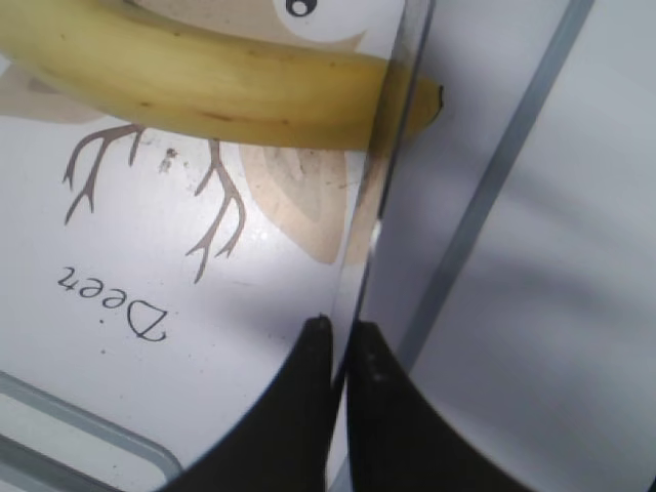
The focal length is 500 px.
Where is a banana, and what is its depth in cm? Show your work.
Location: (154, 71)
Edges: (171, 130), (194, 28)
Span in pixels = √((194 − 171)² + (130 − 28)²) = 105 px
True span ≈ 3.2 cm
Depth = focal length × true span ÷ span in pixels = 500 × 3.2 ÷ 105 = 15.2 cm
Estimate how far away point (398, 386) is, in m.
0.089
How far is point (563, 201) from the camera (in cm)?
19.6
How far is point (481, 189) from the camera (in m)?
0.195
